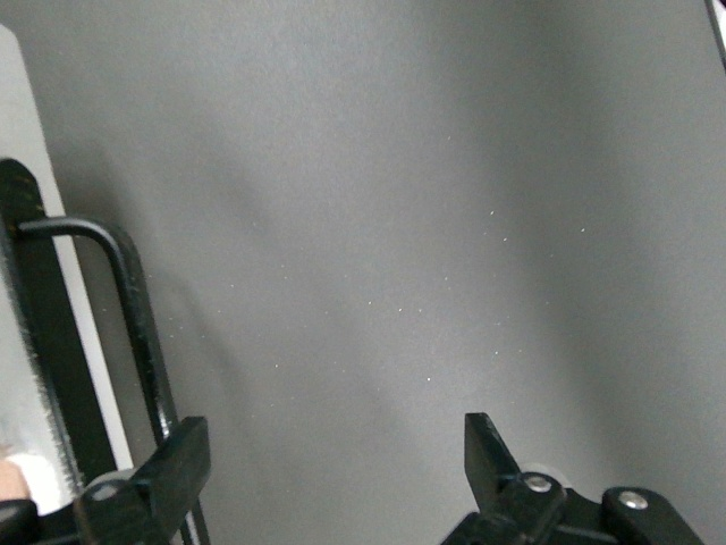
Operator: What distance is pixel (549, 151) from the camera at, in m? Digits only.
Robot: 0.325
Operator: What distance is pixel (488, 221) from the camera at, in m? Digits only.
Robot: 0.328
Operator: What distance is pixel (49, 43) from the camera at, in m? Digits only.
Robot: 0.265
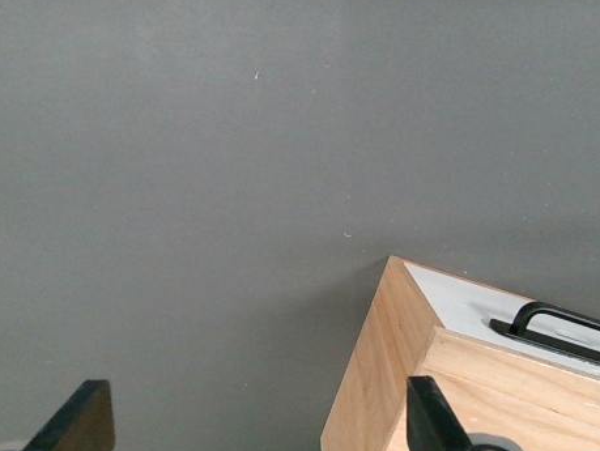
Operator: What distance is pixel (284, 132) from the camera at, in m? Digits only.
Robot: 0.565
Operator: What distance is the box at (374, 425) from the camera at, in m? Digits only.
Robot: 0.461
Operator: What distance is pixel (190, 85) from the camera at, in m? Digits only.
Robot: 0.554
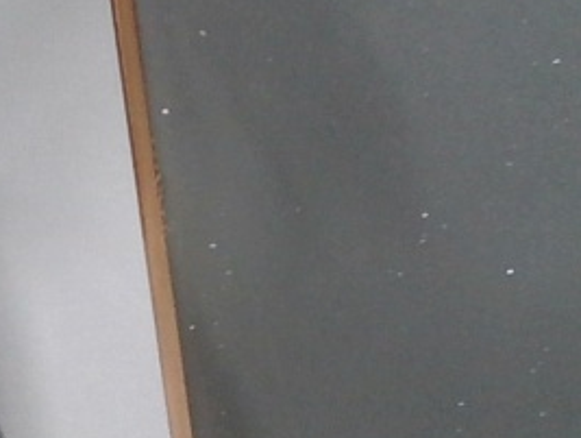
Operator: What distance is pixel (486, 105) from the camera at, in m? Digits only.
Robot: 0.246
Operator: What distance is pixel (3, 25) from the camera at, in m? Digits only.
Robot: 0.213
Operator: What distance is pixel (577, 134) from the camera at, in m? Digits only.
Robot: 0.239
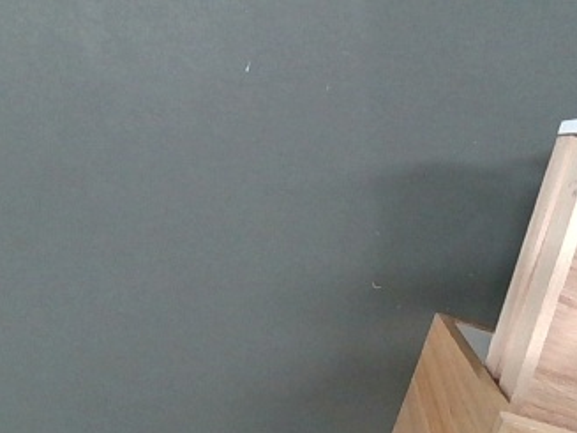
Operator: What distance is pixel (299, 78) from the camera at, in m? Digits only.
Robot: 0.549
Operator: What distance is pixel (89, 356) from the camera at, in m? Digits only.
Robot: 0.591
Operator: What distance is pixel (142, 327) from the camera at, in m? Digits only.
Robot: 0.585
